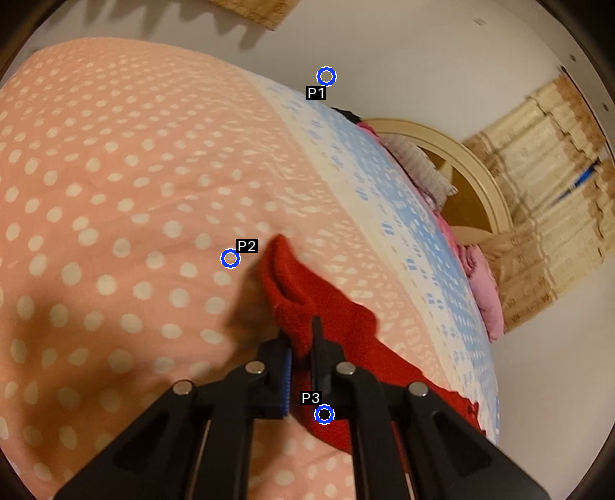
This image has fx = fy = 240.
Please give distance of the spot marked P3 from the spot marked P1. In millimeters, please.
Approximately 2065 mm.
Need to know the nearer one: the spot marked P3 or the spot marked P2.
The spot marked P3.
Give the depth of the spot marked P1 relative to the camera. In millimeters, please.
Approximately 1435 mm.
